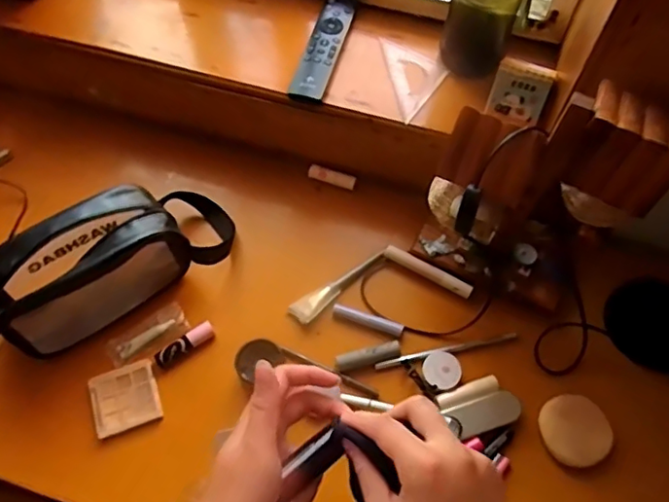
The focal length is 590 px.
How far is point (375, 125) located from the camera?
714 mm

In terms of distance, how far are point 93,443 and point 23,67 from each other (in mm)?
506

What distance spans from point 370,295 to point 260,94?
0.282m

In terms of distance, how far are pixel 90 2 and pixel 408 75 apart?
435 mm

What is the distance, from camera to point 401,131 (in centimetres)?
69.9

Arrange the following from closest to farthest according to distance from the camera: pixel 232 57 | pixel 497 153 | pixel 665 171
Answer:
pixel 665 171
pixel 497 153
pixel 232 57

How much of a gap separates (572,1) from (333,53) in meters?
0.282

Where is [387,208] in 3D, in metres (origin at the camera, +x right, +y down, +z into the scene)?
(0.070, -0.056, 0.777)

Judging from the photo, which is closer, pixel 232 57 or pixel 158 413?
pixel 158 413

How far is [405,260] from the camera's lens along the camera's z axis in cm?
73.1

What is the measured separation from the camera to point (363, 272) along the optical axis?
0.735 metres

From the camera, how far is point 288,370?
415 mm

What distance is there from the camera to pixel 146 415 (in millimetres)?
653

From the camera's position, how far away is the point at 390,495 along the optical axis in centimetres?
36.4

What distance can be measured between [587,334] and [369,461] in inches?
15.78

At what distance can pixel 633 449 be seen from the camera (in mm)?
627

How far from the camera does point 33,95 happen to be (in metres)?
0.828

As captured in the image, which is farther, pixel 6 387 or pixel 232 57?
pixel 232 57

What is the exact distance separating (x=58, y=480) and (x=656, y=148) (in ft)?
2.186

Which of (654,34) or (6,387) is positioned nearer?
(654,34)

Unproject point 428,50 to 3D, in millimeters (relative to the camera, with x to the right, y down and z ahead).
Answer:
(120, -257, 752)

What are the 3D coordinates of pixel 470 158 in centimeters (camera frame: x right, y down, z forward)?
(12.9, -8.9, 56.0)

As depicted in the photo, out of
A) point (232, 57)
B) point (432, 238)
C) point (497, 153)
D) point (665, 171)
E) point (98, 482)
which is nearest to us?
point (665, 171)
